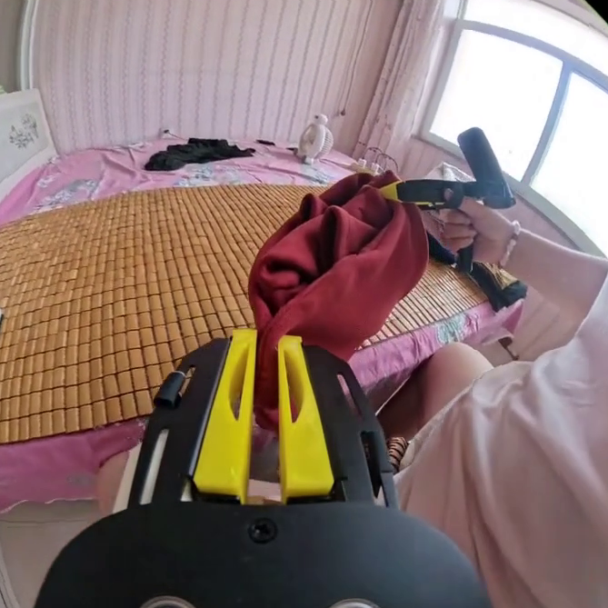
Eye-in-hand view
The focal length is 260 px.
depth of point <74, 224>: 587 millimetres
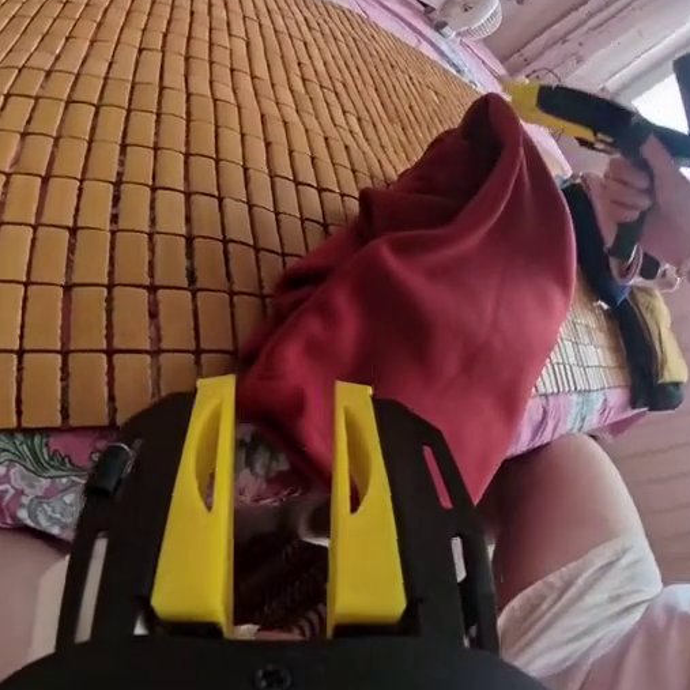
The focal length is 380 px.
depth of point <588, 237>: 752 millimetres
